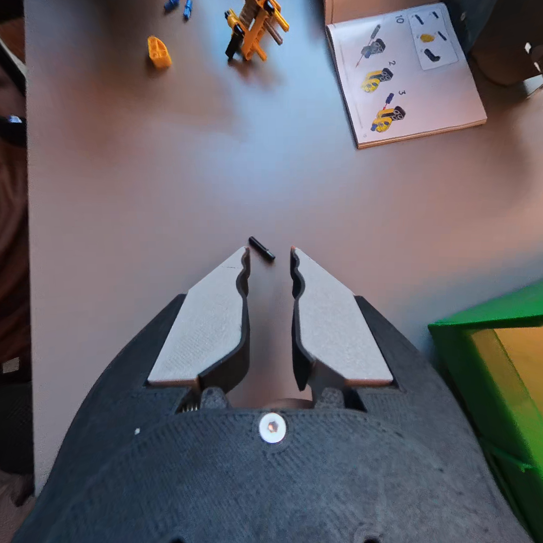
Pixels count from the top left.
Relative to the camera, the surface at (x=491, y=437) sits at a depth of 0.114 meters.
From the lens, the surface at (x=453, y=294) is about 0.159 meters away.
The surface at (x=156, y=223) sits 0.176 meters from the camera.
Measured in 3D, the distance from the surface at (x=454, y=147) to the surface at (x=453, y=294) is 0.115 meters.
